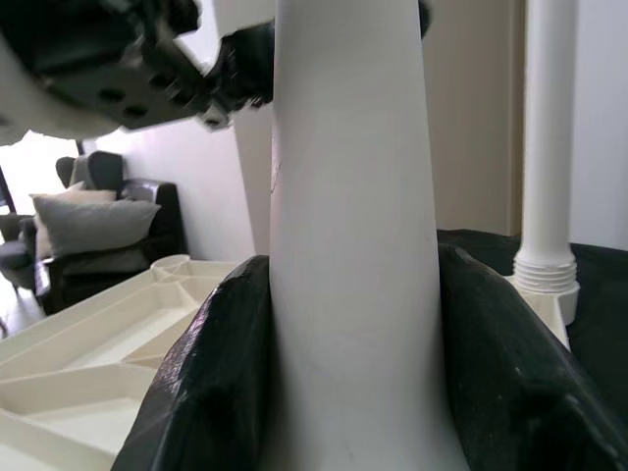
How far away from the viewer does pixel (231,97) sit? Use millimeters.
~127 mm
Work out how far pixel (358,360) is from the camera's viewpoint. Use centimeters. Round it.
~7 cm
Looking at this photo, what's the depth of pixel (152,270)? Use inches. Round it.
~21 in
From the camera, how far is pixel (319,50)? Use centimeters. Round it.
~8 cm
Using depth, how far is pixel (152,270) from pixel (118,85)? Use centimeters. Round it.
~46 cm
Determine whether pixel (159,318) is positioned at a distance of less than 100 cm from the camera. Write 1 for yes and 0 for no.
1
